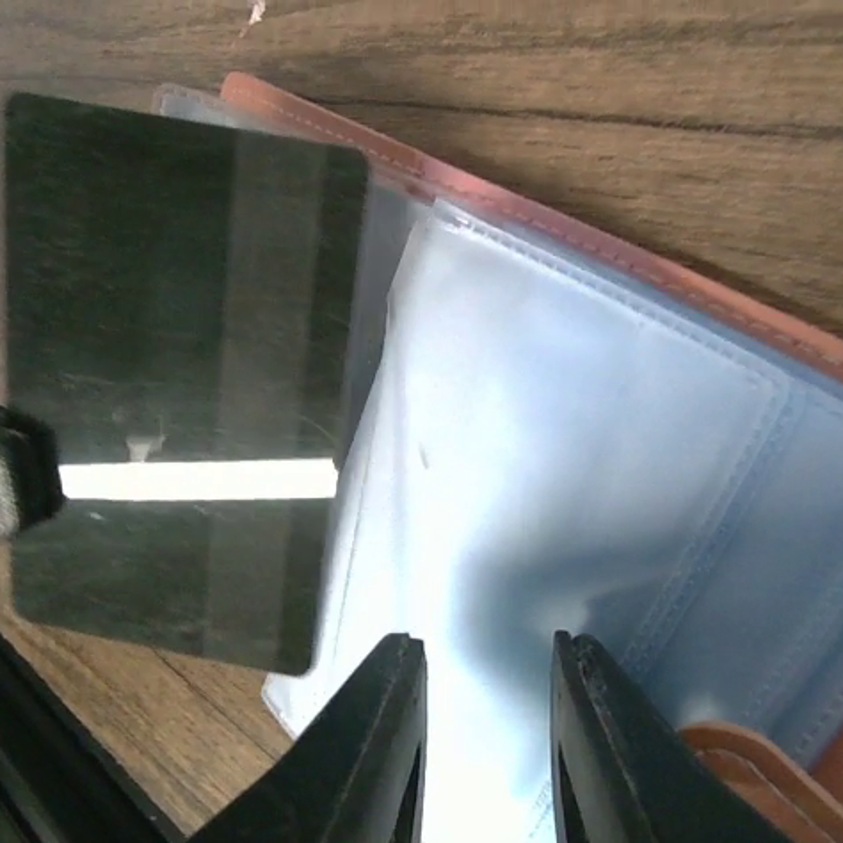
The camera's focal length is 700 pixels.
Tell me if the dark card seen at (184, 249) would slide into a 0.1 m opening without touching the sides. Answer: Yes
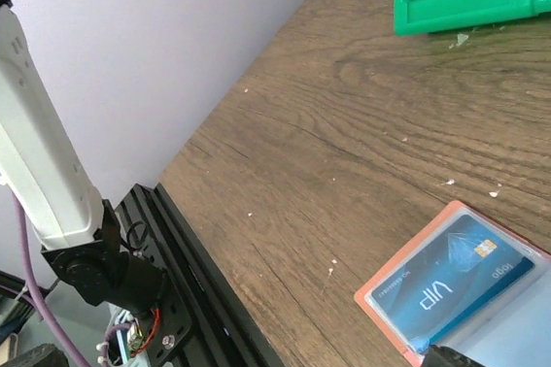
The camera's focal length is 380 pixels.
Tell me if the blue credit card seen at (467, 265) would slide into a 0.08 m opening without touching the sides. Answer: Yes
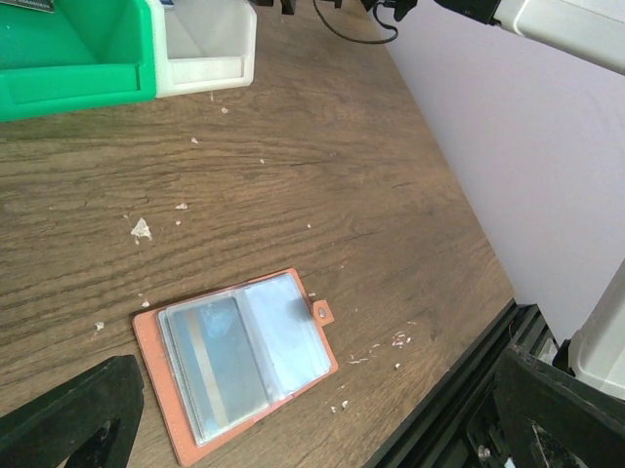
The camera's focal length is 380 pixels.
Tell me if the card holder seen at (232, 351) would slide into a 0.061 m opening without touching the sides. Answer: No
